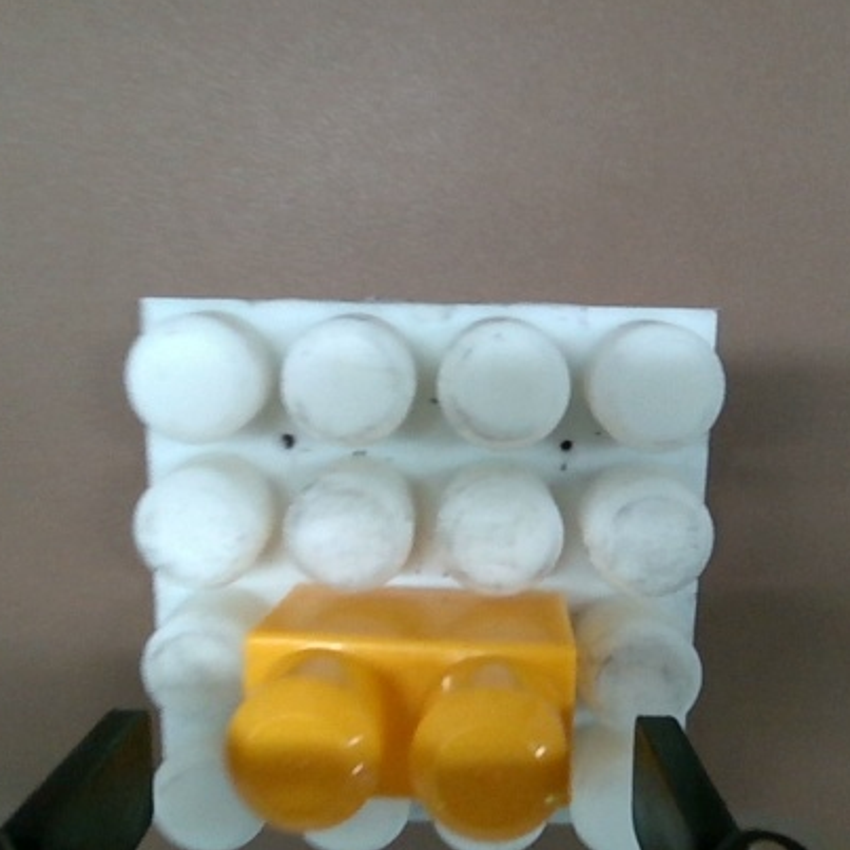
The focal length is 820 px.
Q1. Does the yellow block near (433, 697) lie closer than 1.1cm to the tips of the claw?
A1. No.

